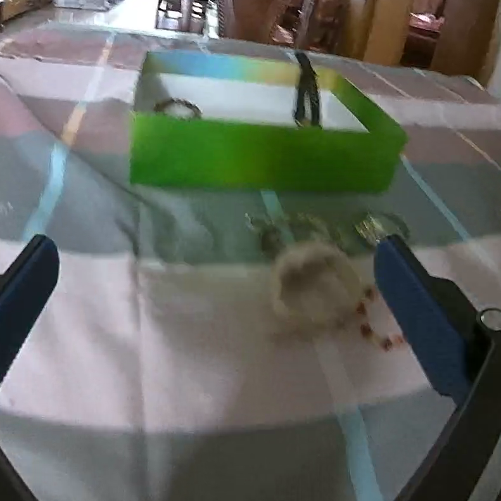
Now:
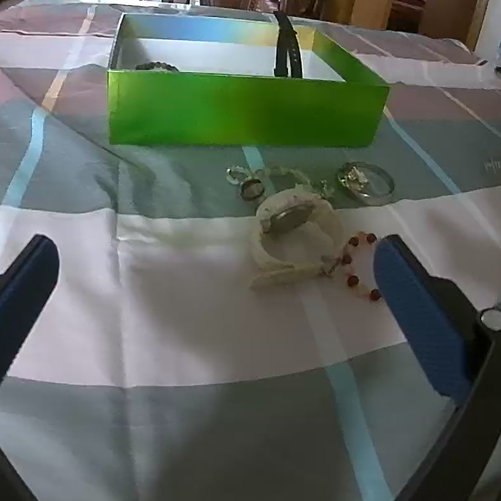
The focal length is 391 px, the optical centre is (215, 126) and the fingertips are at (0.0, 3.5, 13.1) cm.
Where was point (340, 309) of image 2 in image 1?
[353, 358]
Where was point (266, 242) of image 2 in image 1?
[284, 294]
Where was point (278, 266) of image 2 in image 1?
[295, 317]
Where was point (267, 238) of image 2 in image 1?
[286, 291]
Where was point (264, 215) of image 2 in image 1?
[284, 268]
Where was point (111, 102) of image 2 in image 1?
[133, 143]
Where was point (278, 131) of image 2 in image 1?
[297, 178]
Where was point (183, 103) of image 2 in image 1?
[205, 148]
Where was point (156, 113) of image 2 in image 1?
[177, 157]
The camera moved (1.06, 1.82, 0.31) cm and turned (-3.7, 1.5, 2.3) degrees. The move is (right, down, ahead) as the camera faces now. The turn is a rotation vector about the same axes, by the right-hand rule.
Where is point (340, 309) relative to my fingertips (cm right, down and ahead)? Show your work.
In image 1: (353, 358)
Lens distortion: too large to triangulate
Estimated depth: about 21.9 cm
Right of the camera: about 8.0 cm
Down from the camera: about 11.6 cm
From the fingertips = (right, down, depth) - fingertips = (8.0, 11.6, 21.9) - (0.0, 3.5, 13.1) = (8.0, 8.1, 8.8) cm
Would closing now pinch that exact spot? no
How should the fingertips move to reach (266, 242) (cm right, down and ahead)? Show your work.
In image 1: (284, 294)
Lens distortion: too large to triangulate
Estimated depth: about 25.3 cm
Right of the camera: about 3.4 cm
Down from the camera: about 7.9 cm
From the fingertips = (right, down, depth) - fingertips = (3.4, 7.9, 25.3) - (0.0, 3.5, 13.1) = (3.4, 4.4, 12.2) cm
Would closing now pinch that exact spot? no
